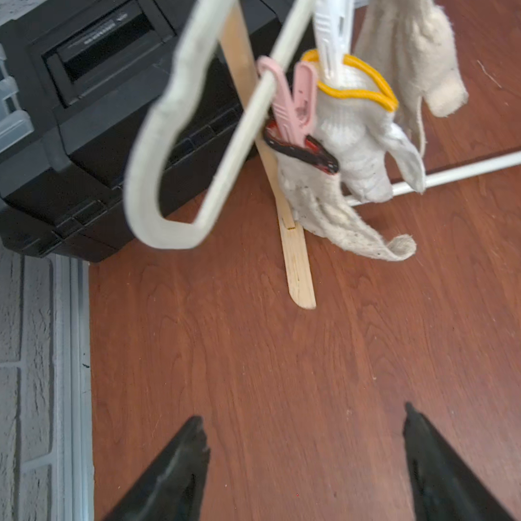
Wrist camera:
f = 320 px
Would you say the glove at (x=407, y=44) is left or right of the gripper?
right

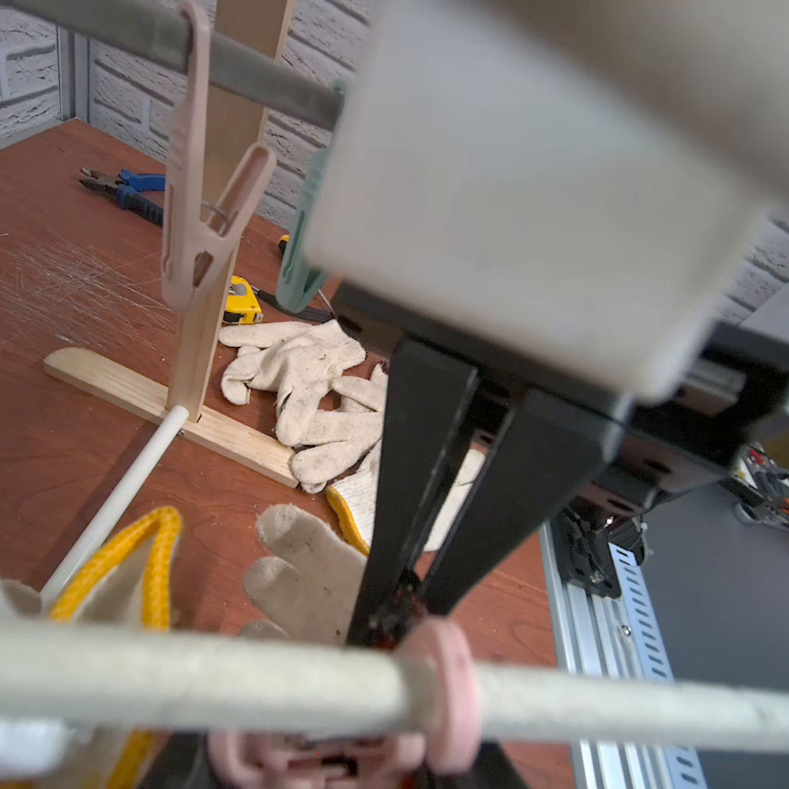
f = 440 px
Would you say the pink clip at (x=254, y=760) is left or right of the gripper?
left

